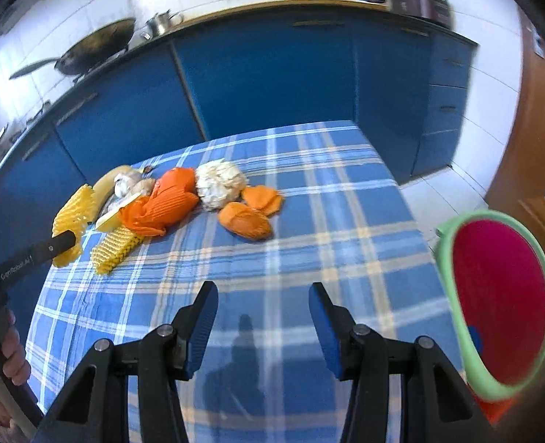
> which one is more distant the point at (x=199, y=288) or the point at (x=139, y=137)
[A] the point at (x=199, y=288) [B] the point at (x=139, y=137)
[B] the point at (x=139, y=137)
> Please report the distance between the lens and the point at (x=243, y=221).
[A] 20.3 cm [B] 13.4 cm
[A] 20.3 cm
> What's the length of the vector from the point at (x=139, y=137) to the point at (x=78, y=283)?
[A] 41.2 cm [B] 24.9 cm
[A] 41.2 cm
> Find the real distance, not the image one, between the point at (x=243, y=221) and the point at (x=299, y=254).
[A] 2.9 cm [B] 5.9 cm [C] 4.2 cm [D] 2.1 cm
[B] 5.9 cm
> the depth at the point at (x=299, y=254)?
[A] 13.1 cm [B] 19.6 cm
[B] 19.6 cm
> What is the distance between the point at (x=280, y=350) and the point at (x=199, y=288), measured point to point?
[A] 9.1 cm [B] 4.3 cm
[A] 9.1 cm
